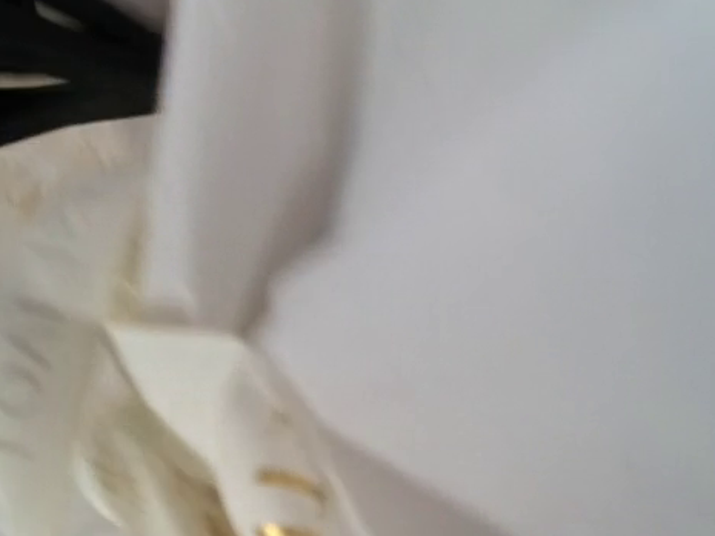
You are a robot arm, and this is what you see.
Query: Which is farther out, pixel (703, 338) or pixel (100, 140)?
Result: pixel (100, 140)
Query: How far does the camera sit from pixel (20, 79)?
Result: 21.5 cm
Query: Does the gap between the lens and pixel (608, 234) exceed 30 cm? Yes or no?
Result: no
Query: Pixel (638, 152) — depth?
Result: 14.0 cm
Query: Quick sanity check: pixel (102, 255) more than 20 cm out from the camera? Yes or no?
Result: no
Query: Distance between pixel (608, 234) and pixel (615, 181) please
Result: 1.0 cm
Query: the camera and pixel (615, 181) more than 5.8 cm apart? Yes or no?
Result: yes
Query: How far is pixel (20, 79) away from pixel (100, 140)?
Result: 5.7 cm
